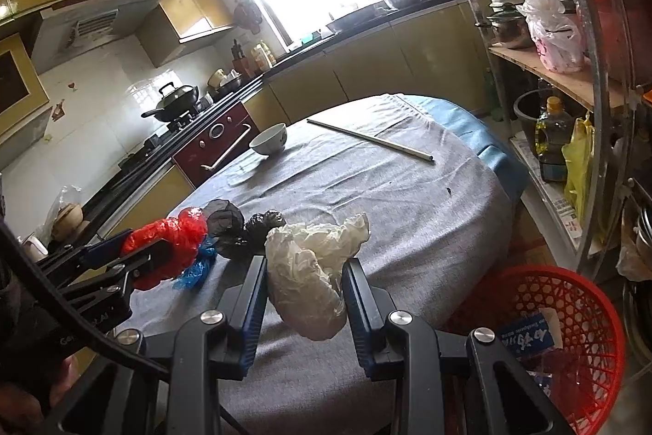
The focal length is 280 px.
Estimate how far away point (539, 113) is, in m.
0.735
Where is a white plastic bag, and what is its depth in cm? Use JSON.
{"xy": [306, 258], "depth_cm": 10.7}
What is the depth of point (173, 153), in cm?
102.5
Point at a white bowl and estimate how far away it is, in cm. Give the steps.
Pixel: (271, 142)
Endpoints: (253, 150), (286, 133)
Size in pixels = sqrt((286 - 253)**2 + (150 - 133)**2) = 37 px
Real size ~ 10.0 cm
Distance = focal length * real size / size in pixels = 280 * 10.0 / 37 = 75.7 cm
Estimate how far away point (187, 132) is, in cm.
110.7
